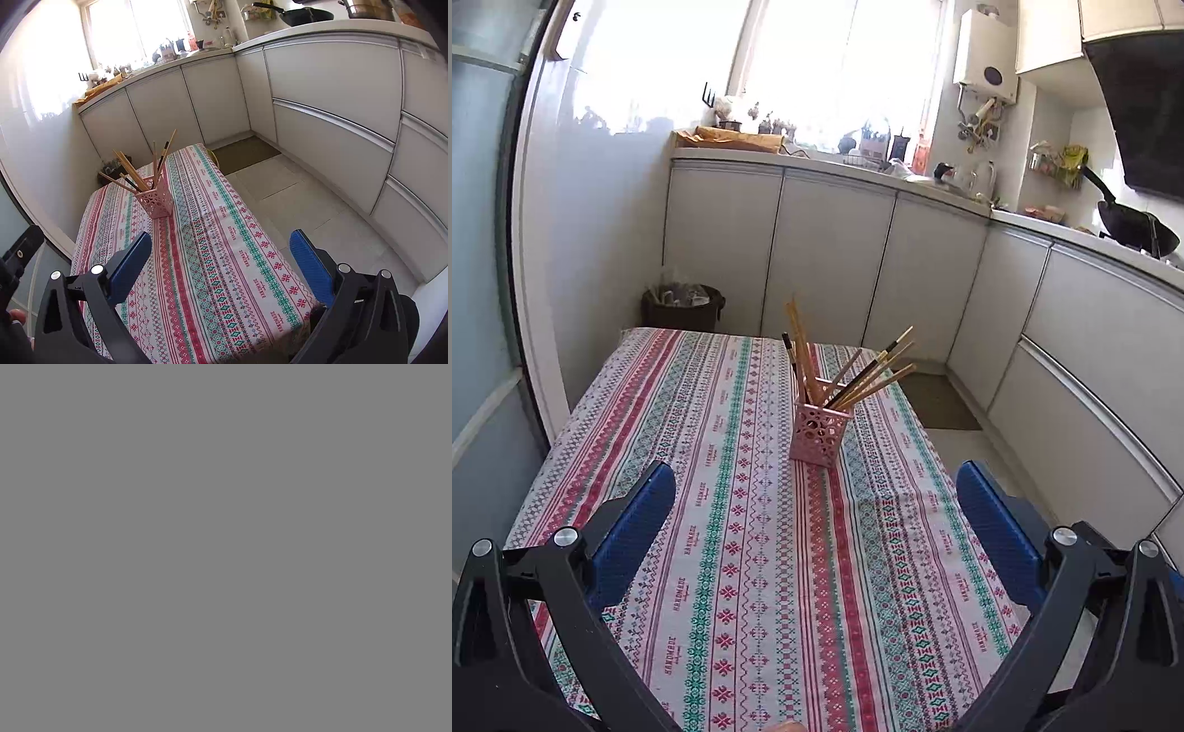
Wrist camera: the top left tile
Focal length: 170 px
In camera coordinates, the chopsticks at column 131, row 171 has a depth of 43.7 centimetres.
The direct distance between the surface at column 78, row 163 and the chopsticks at column 131, row 171 works out to 67.8 centimetres.
Of the surface at column 143, row 275 and the surface at column 242, row 209, the one nearer the lens is the surface at column 143, row 275.
